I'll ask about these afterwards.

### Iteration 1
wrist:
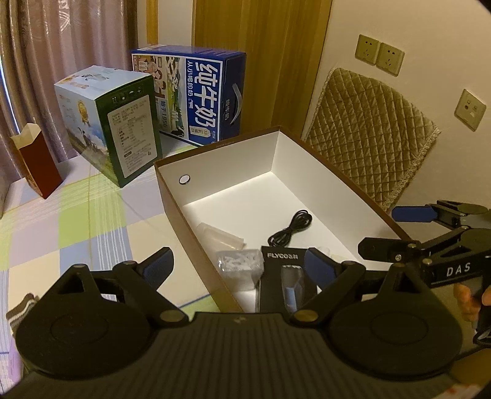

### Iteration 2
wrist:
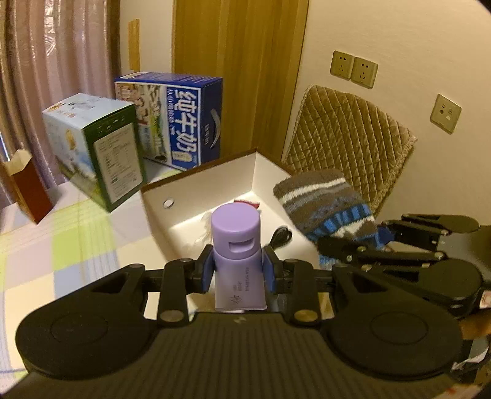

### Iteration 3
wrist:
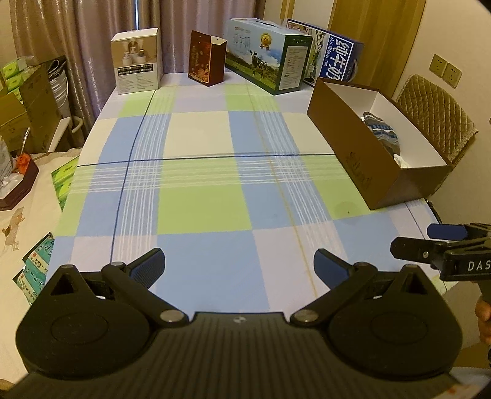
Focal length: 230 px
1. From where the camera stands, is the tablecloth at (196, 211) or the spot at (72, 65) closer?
The tablecloth at (196, 211).
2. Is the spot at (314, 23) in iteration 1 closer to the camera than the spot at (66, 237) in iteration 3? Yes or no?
No.
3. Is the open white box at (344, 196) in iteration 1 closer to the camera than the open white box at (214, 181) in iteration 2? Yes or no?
Yes.
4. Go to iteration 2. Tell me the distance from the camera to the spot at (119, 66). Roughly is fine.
Approximately 1001 mm.
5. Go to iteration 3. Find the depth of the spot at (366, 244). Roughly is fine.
Approximately 353 mm.
